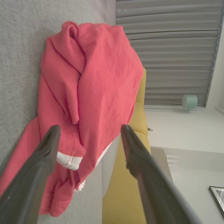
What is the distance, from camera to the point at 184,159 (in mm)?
2021

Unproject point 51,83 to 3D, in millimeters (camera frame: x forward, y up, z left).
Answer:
(120, 24, 50)

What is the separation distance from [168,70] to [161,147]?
6.903 feet

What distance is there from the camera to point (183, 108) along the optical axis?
11.599 ft

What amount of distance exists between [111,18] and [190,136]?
2.315 m

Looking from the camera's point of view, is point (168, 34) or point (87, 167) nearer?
point (87, 167)

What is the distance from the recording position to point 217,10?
3.044 meters

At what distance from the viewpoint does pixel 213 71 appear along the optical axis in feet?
11.081

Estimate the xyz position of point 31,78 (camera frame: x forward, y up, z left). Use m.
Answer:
(0.132, 0.031, 0.073)

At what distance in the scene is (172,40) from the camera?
10.861ft

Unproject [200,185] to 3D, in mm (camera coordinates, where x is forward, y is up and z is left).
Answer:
(1783, -827, -991)

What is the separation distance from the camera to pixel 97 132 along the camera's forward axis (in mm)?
138

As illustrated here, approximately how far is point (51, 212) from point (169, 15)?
3800 mm

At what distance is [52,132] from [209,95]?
4050mm

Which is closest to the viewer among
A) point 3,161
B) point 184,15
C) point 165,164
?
point 3,161

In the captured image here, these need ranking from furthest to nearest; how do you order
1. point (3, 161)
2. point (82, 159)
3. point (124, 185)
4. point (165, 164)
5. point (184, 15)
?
point (184, 15) > point (165, 164) > point (124, 185) > point (82, 159) > point (3, 161)

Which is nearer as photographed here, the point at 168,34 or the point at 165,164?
the point at 165,164

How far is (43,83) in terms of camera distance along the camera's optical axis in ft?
0.405

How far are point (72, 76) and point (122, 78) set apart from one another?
0.062m

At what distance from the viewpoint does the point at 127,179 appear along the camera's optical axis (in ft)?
3.411

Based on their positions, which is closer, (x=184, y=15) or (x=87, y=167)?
(x=87, y=167)

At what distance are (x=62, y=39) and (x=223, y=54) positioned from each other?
156.00 inches

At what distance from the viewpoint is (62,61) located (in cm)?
12.3
